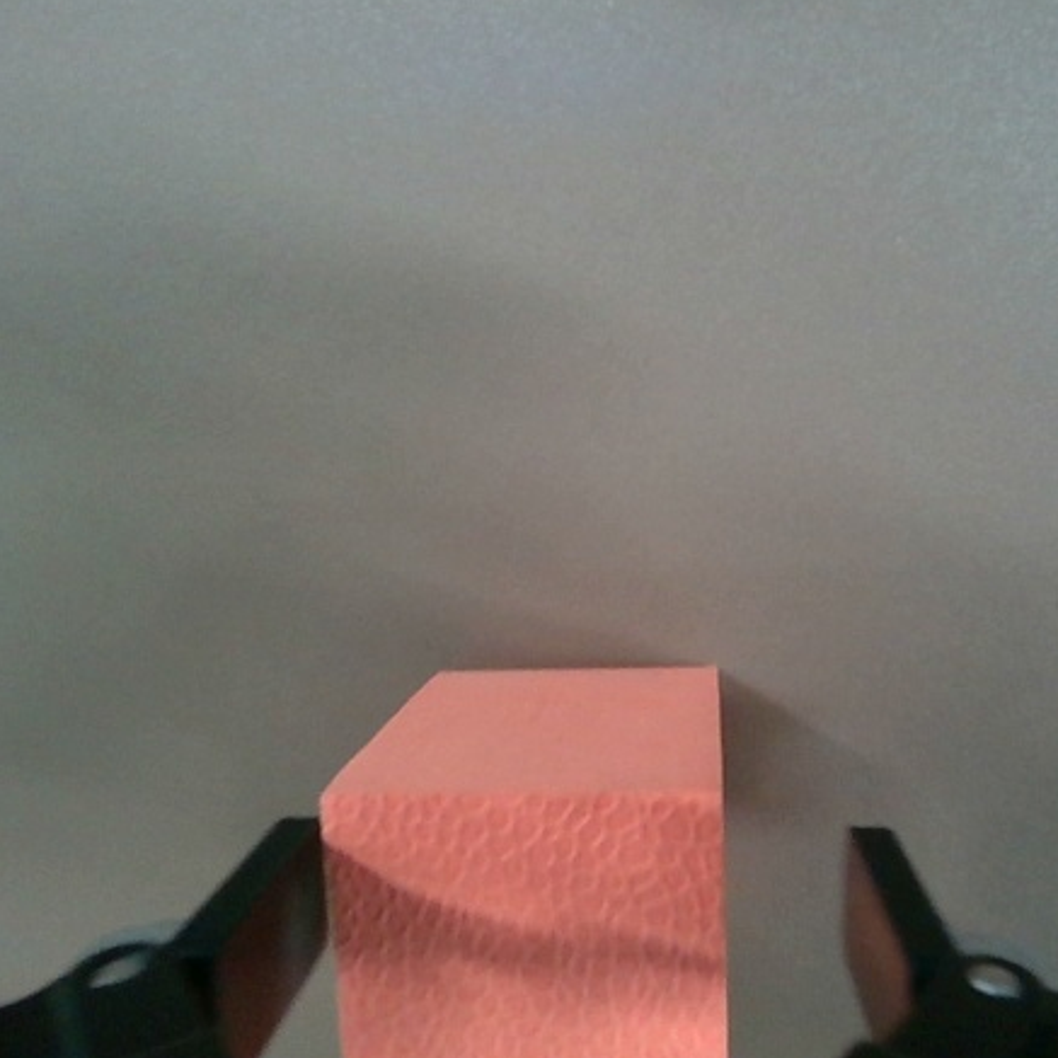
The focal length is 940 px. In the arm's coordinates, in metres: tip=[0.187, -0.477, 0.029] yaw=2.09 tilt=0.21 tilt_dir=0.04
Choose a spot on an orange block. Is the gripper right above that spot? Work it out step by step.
Orange block: at (531, 877)
Where the gripper would land: (587, 878)
Offset right in the image ≈ -0.002 m
Offset up in the image ≈ 0.023 m
Image right, in the arm's axes = (cos(yaw), sin(yaw)) = (cos(2.09), sin(2.09)) = (-0.496, 0.868)
Image up, in the arm's axes = (-sin(yaw), cos(yaw)) = (-0.868, -0.496)
Move = offset right × image right + offset up × image up = -0.002 × (-0.496, 0.868) + 0.023 × (-0.868, -0.496) = (-0.019, -0.013) m
Goal = tip + move = (0.187, -0.477) + (-0.019, -0.013) = (0.168, -0.490) m
Distance to move = √((-0.019)² + (-0.013)²) = 0.023 m
Lined up (within 0.02 m)? 0.023 ≥ 0.02, so no
